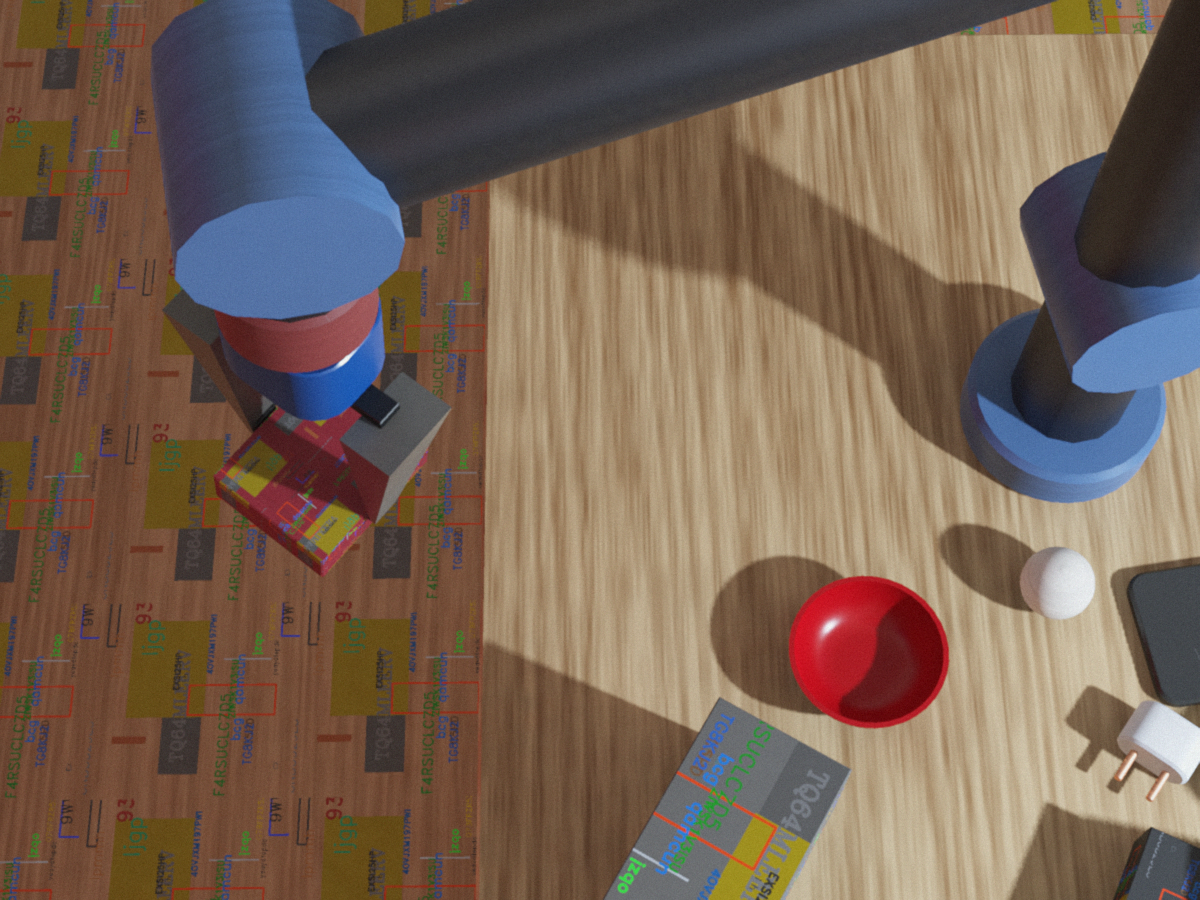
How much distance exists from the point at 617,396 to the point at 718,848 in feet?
0.968

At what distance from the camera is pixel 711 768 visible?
0.953 metres

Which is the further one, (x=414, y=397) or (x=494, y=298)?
(x=494, y=298)

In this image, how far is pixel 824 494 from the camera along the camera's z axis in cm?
109.5

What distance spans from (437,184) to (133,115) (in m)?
1.334

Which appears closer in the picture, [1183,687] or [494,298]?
[1183,687]

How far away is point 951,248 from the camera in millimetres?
1163

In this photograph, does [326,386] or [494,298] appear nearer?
[326,386]

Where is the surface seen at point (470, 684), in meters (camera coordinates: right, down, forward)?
(-0.115, 0.208, 1.704)

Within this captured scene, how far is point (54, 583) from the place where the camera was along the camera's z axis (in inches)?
68.63

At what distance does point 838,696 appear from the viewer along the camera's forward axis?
1.040 m

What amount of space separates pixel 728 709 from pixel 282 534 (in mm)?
240

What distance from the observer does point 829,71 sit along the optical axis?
70.0cm

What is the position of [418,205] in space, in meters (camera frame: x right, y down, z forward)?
(-0.180, -0.243, 1.911)

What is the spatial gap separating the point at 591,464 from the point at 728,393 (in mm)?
92

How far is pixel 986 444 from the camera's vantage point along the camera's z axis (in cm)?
107.9

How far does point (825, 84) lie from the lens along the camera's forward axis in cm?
121.3
